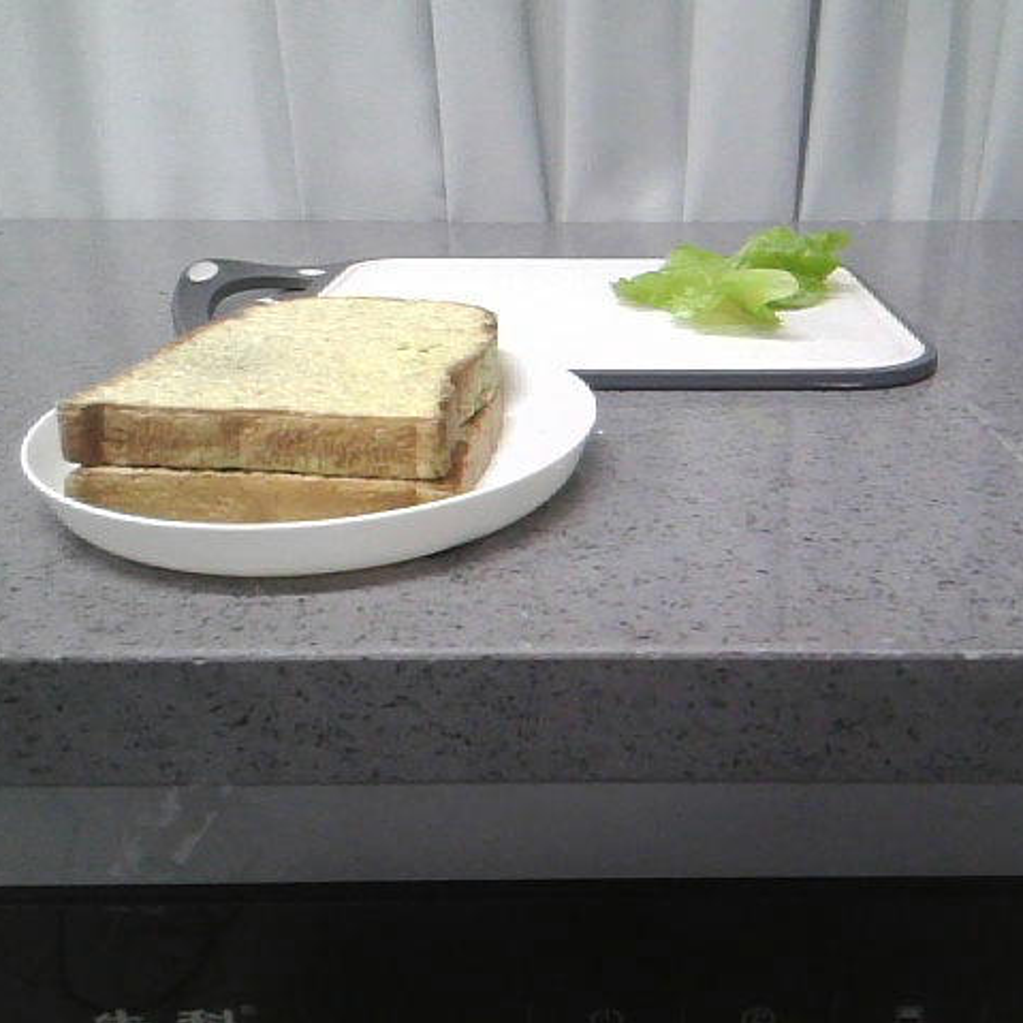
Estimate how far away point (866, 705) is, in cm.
26.4
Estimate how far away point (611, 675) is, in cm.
26.1
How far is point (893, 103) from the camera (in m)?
0.83
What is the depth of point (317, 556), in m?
0.28
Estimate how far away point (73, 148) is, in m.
0.83
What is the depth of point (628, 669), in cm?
26.0
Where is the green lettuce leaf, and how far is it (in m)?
(748, 287), 0.484 m
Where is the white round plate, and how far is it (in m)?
(547, 419), 0.398 m
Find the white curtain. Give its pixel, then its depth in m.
(33, 112), 0.818 m
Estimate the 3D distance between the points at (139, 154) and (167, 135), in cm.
2.8
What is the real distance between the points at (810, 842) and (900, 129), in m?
0.69
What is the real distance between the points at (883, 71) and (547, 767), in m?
0.72
